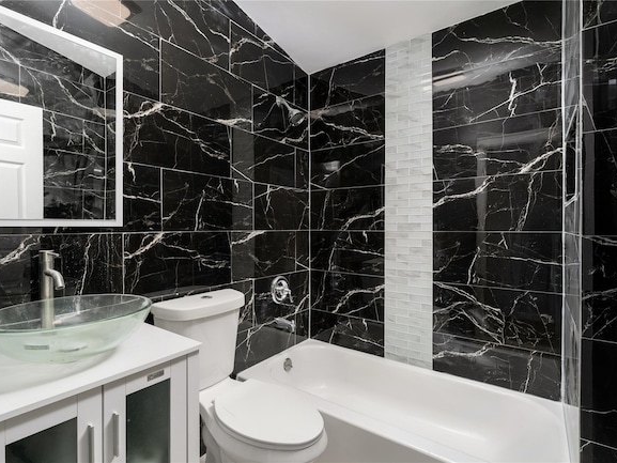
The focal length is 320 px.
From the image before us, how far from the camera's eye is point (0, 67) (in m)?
1.06

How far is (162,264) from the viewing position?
60.6 inches

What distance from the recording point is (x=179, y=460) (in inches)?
42.5

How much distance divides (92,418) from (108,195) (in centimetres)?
87

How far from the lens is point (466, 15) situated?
1900 millimetres

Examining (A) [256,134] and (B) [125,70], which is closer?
(B) [125,70]

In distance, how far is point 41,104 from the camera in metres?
1.16

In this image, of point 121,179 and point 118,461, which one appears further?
point 121,179

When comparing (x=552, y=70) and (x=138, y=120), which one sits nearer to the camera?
(x=138, y=120)

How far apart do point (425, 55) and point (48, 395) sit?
95.6 inches

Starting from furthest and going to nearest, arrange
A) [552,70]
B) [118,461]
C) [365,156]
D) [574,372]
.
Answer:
[365,156], [552,70], [574,372], [118,461]

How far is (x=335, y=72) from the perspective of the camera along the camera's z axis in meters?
2.43

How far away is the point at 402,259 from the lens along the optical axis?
2.16 metres

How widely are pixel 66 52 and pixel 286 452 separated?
175cm

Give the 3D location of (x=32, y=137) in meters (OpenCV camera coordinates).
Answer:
(-1.01, -0.34, 1.14)

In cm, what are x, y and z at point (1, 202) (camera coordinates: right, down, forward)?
(-106, -10, 106)

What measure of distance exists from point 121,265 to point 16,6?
1.01m

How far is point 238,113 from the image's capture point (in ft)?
6.39

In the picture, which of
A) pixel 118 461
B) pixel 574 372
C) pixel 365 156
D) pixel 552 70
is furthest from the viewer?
pixel 365 156

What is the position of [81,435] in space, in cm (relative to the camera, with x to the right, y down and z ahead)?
(-61, 55, 84)

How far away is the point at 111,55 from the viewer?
1.35 m

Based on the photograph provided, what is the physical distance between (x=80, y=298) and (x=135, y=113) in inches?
32.7

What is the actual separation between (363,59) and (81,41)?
174 centimetres
